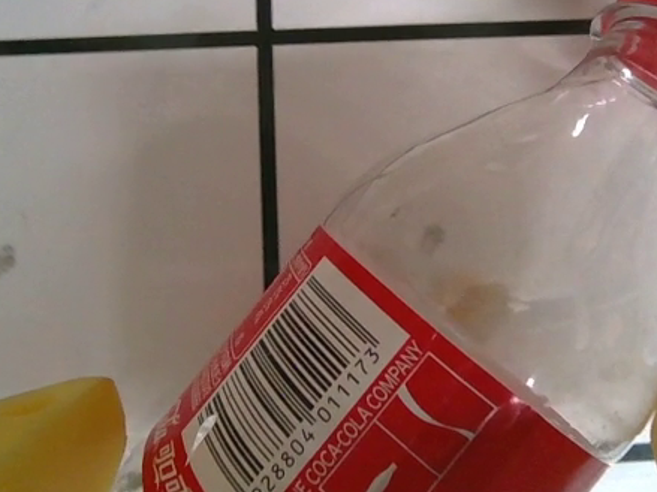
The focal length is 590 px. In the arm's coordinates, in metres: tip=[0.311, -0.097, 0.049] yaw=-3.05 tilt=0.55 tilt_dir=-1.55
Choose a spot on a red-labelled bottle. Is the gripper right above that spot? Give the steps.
Red-labelled bottle: pixel (340, 410)
Where the gripper would land: (387, 408)
Offset right in the picture ≈ -0.007 m
Offset up in the picture ≈ 0.005 m
Picture right, in the arm's axes = (cos(yaw), sin(yaw)) = (cos(-3.05), sin(-3.05)) = (-0.996, -0.091)
Picture up, in the arm's axes = (-sin(yaw), cos(yaw)) = (0.091, -0.996)
Move = offset right × picture right + offset up × picture up = -0.007 × (-0.996, -0.091) + 0.005 × (0.091, -0.996) = (0.007, -0.004) m
Goal = tip + move = (0.311, -0.097) + (0.007, -0.004) = (0.318, -0.101) m
Distance to move = √(0.007² + (-0.004)²) = 0.008 m
Lined up (within 0.02 m)? 0.008 < 0.02, so yes
